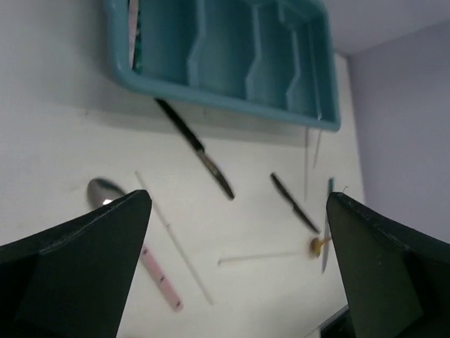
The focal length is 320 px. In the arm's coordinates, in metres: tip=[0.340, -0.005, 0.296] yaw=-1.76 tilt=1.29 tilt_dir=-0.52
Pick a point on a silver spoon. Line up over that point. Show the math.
Silver spoon: at (103, 192)
Spot straight below the gripper: (47, 220)
Error right in the image ≈ 0.052 m
Error up in the image ≈ 0.036 m
Image right, in the arm's axes = (cos(yaw), sin(yaw)) = (cos(-1.76), sin(-1.76)) = (-0.188, -0.982)
Image up, in the arm's axes = (-sin(yaw), cos(yaw)) = (0.982, -0.188)
Move = error right * image right + error up * image up = 0.052 * (-0.188, -0.982) + 0.036 * (0.982, -0.188) = (0.026, -0.058) m
Goal = tip + move = (0.340, -0.005) + (0.026, -0.058) = (0.366, -0.063) m
Distance to move = sqrt(0.026^2 + (-0.058)^2) = 0.064 m
Lined up already (within 0.02 m)? 0.064 >= 0.02, so no
